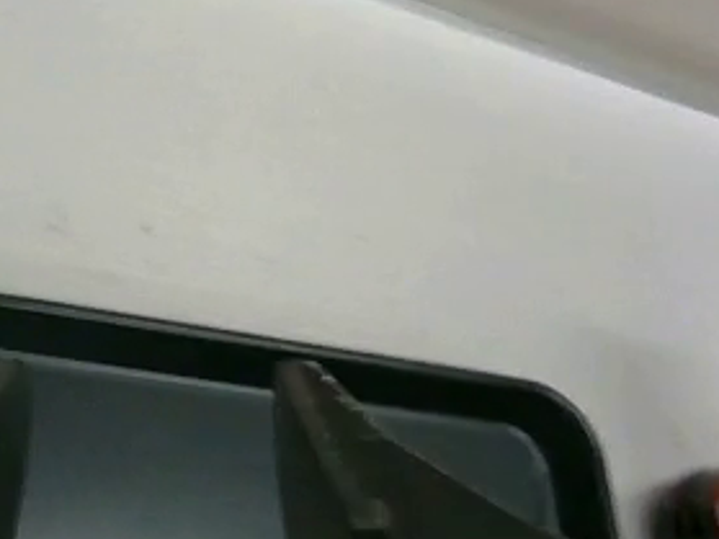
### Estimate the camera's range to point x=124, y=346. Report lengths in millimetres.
416 millimetres

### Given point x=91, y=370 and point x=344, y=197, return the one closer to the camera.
point x=91, y=370

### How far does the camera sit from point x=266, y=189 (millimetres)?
509 millimetres

